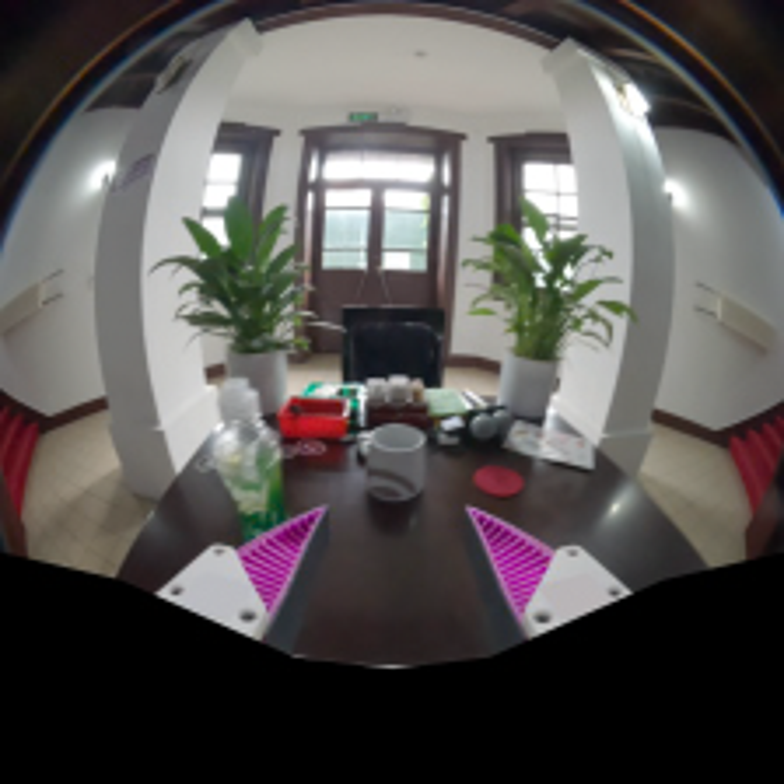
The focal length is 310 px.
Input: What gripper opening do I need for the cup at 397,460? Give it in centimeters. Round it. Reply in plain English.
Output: The cup at 397,460 has a width of 9cm.
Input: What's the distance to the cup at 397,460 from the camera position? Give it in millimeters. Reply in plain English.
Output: Along the camera's viewing axis, the cup at 397,460 is 426mm out.
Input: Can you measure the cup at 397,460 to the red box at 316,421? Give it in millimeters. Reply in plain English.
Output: The segment joining the cup at 397,460 and the red box at 316,421 has a length of 233mm.
